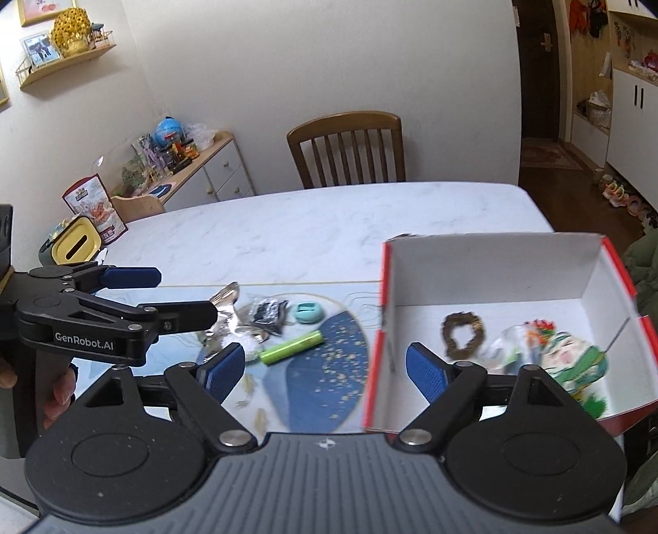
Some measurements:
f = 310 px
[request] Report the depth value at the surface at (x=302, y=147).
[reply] About 1.185 m
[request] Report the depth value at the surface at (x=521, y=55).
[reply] About 1.733 m
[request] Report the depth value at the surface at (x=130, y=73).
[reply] About 0.968 m
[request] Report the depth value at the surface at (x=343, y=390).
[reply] About 0.325 m
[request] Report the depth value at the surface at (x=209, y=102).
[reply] About 1.160 m
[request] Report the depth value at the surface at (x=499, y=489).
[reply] About 0.037 m
